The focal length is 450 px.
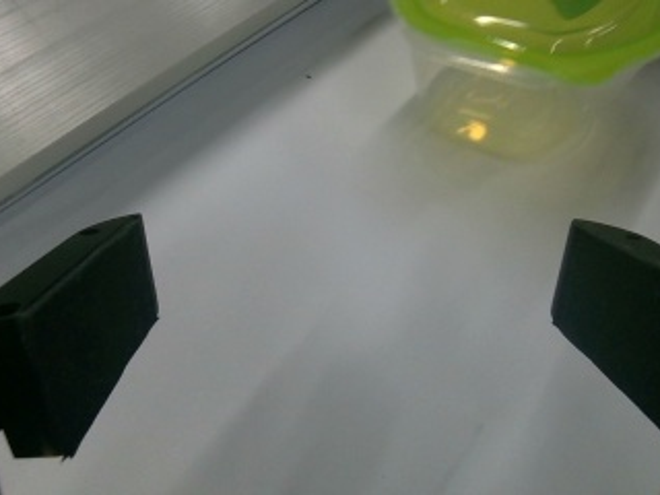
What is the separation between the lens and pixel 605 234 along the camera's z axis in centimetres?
8.3

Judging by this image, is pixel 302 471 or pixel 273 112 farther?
pixel 273 112

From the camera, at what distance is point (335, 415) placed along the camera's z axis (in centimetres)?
13.4

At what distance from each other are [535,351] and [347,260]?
0.225 feet

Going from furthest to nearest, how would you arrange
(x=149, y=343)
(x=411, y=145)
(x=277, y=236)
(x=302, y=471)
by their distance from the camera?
1. (x=411, y=145)
2. (x=277, y=236)
3. (x=149, y=343)
4. (x=302, y=471)

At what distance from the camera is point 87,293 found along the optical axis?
0.074 metres

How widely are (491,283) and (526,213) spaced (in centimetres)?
3.6

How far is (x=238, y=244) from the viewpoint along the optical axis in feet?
0.559

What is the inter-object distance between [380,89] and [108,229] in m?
0.165

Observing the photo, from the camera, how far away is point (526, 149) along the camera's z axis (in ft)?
0.628

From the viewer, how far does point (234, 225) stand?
175mm

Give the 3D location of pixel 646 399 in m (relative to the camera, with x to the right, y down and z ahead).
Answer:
(0.052, 0.025, 0.074)

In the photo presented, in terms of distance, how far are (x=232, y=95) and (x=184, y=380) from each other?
0.141m

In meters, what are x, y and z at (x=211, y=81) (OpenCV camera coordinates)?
(-0.060, -0.084, 0.227)

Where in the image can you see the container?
(549,62)

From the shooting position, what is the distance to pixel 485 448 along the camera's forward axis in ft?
0.417

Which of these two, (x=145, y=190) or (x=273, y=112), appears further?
(x=273, y=112)

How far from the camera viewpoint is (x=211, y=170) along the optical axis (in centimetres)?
19.2
